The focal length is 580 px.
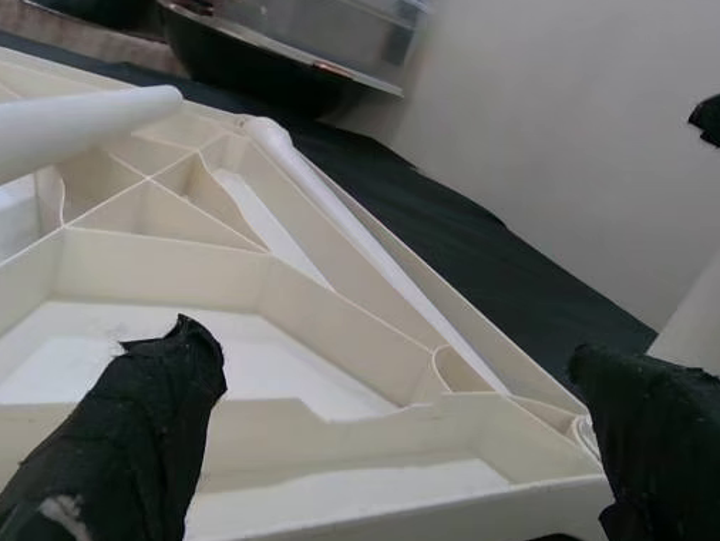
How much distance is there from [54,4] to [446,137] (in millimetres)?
679

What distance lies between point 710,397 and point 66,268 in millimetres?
218

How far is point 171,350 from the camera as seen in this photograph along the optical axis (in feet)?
0.28

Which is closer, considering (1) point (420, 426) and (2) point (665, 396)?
(2) point (665, 396)

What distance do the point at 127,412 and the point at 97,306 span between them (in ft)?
0.58

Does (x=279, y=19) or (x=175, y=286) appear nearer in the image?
(x=175, y=286)

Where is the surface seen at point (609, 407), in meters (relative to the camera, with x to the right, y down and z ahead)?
(0.039, 0.021, 0.089)

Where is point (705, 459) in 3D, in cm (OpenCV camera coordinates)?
(4.1, 2.3, 6.8)

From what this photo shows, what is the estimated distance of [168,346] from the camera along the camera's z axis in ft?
0.28

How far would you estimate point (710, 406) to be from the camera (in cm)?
7.1

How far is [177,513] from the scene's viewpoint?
0.08 m

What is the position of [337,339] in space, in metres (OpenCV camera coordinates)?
(-0.010, 0.031, 0.257)

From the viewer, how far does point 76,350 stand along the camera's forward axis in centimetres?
20.3

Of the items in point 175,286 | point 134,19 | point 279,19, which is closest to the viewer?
point 175,286

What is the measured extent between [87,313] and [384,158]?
2.157 feet

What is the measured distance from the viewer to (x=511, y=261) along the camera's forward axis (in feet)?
2.01

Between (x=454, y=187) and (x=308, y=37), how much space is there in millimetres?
297

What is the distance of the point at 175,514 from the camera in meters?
0.08

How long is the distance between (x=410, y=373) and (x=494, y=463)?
4.9cm

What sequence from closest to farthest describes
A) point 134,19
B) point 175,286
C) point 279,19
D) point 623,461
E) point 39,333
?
point 623,461, point 39,333, point 175,286, point 279,19, point 134,19

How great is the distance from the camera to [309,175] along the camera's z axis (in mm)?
415

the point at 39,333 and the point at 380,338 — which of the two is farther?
the point at 380,338

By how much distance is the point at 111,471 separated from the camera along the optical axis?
0.06 meters
